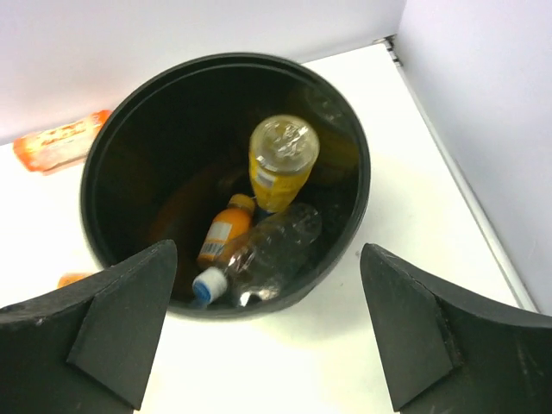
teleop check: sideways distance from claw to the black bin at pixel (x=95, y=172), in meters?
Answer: I'd say 0.150 meters to the left.
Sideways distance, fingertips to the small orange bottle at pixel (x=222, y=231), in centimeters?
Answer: Looks like 6.1 centimeters to the left.
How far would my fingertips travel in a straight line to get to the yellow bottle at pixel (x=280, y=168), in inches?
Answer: roughly 7.5 inches
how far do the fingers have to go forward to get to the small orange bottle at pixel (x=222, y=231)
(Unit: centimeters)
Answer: 16.9 centimeters in the pointing direction.
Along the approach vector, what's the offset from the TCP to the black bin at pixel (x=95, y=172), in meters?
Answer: 0.126 meters forward.
